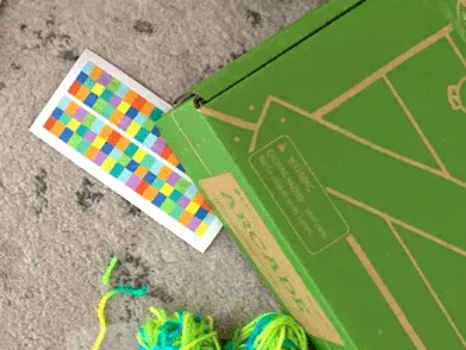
Input: narrower than 1.6 inches, the colorful pixel pattern card at (125, 146)?
(1) No (2) Yes
Output: 1
Input: How much does the colorful pixel pattern card at (125, 146) measure along its longest side?
(1) 3.6 inches (2) 5.7 inches (3) 1.4 inches (4) 2.2 inches
Output: 2
